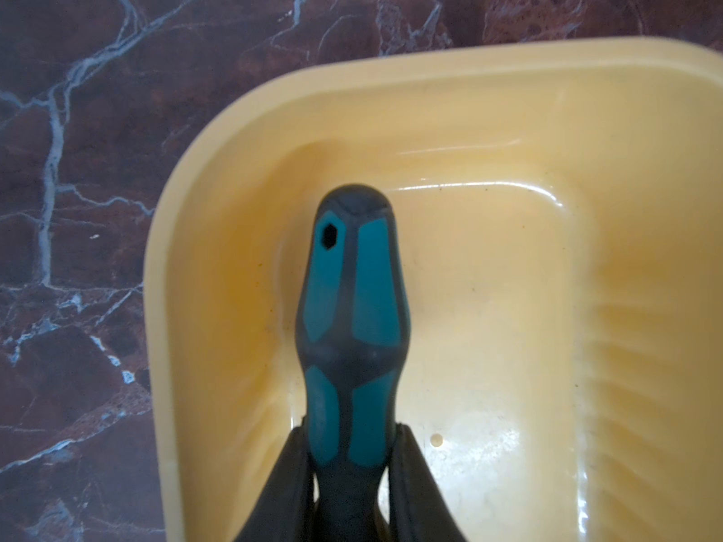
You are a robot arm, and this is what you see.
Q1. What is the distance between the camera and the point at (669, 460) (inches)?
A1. 4.4 inches

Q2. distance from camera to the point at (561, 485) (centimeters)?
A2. 14.1 centimeters

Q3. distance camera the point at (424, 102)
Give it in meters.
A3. 0.078 meters

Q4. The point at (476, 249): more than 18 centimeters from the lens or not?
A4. No

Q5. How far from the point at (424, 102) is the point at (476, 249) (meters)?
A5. 0.072 meters

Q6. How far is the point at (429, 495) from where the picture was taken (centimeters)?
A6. 6.6 centimeters

